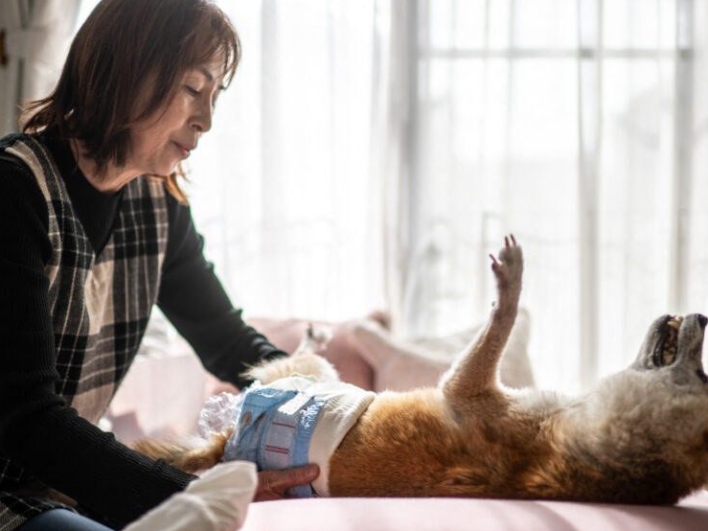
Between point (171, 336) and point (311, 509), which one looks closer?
point (311, 509)

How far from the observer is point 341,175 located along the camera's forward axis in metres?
2.52

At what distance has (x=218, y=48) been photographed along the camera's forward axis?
1.19 m

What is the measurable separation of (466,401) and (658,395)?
0.82 feet

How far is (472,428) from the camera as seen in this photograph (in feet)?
3.14

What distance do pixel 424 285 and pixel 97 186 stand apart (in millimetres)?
1559

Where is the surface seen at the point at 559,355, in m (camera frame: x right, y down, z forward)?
(0.75, 0.33, 2.60)

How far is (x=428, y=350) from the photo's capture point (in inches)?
87.4

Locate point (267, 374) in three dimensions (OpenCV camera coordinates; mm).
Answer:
(-153, 193, 1225)

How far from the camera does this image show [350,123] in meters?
2.53

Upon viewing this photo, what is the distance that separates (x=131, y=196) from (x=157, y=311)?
122 centimetres

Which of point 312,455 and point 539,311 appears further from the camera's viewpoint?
point 539,311

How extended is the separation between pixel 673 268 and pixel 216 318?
70.9 inches

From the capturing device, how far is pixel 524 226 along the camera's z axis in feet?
8.45

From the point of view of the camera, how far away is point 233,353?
146cm

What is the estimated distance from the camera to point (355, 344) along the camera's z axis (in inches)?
87.1

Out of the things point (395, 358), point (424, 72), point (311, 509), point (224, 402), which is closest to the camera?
point (311, 509)

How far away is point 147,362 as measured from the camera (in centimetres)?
211

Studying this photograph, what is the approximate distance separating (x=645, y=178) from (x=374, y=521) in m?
2.12

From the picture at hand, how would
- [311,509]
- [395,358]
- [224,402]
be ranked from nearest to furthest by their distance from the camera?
[311,509], [224,402], [395,358]

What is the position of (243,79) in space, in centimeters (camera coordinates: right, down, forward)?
(-40, -67, 247)

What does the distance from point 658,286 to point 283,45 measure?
161cm
